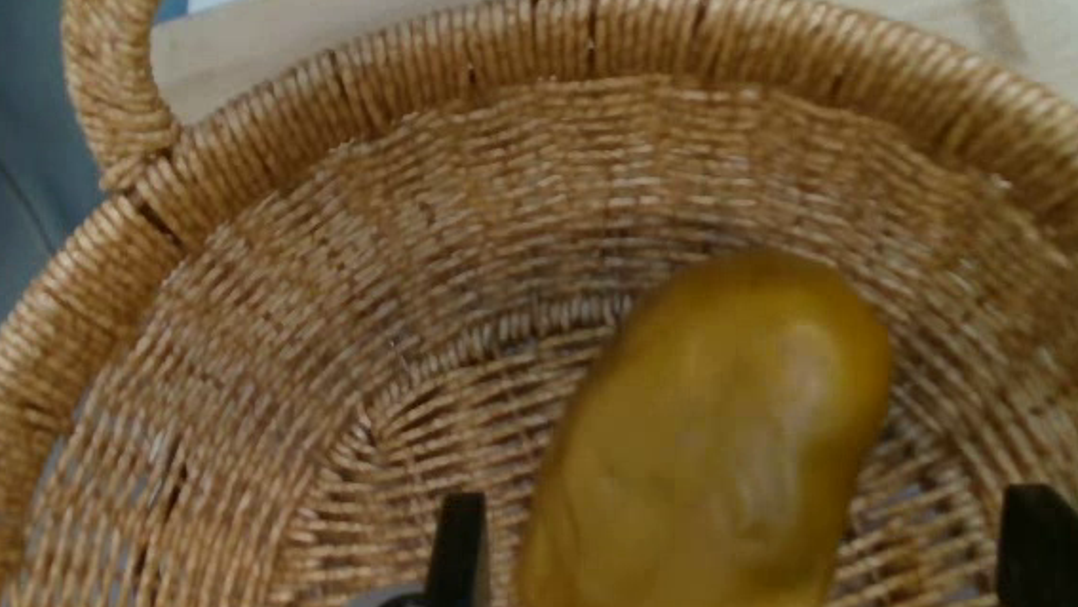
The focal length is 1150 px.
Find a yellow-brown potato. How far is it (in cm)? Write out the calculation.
Location: (713, 469)
Edge pixels: (559, 424), (847, 522)
Size in the image = √((847 − 559)² + (522 − 424)²) = 304 px
Physical size ≈ 5.6 cm
Distance from the camera = focal length × physical size ÷ size in the image = 1150 × 5.6 ÷ 304 = 21.2 cm
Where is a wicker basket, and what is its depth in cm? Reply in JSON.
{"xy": [772, 31], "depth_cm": 21.2}
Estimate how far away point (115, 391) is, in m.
0.251
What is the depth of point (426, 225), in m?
0.273
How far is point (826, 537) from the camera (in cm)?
20.9
